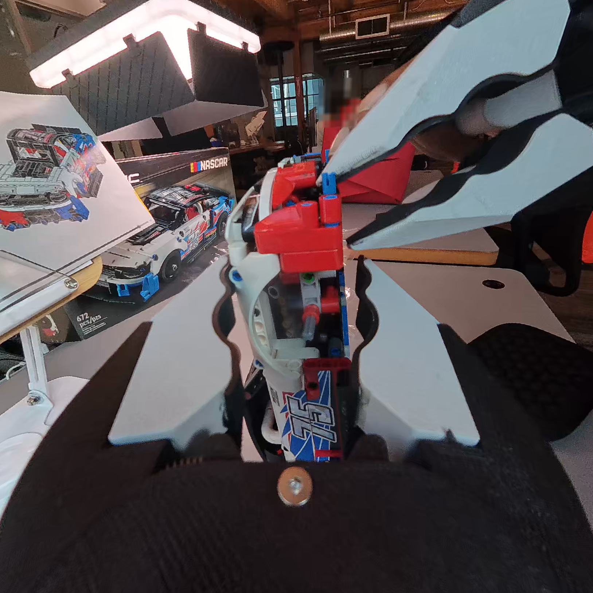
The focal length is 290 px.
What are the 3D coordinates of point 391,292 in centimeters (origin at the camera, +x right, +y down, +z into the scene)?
(3.4, -0.2, 10.6)

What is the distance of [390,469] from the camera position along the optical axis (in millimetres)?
54

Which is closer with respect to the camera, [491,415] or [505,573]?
[505,573]

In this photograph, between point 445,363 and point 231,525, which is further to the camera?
point 445,363

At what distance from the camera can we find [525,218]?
36.08 inches

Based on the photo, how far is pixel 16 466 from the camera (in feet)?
0.983

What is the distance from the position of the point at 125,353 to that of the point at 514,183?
0.144m

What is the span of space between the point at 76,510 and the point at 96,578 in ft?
0.046

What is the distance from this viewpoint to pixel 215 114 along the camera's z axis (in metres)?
0.539

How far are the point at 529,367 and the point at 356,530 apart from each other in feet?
1.328

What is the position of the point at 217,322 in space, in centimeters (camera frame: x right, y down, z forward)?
(-2.5, 0.8, 9.3)

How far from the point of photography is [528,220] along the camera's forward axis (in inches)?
36.13

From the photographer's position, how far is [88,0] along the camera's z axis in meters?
3.484

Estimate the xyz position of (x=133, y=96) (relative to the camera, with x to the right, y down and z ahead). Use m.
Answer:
(-0.208, -0.256, 0.364)

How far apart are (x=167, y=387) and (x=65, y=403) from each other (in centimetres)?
41.3

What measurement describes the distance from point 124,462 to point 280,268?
0.238 feet

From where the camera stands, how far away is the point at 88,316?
0.488 meters

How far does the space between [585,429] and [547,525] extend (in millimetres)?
363

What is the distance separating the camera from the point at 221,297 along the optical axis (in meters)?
0.102

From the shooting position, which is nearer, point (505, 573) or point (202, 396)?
point (505, 573)

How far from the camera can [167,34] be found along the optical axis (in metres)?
0.318
